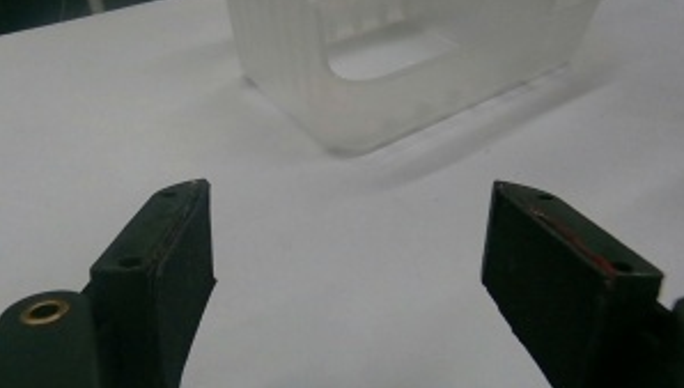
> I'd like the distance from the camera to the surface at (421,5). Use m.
0.412 m
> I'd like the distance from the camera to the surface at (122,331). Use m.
0.068 m
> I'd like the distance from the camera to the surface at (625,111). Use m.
0.335 m
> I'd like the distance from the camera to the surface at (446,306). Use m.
0.214 m
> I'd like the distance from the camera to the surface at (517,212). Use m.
0.092 m
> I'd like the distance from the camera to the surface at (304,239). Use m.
0.236 m
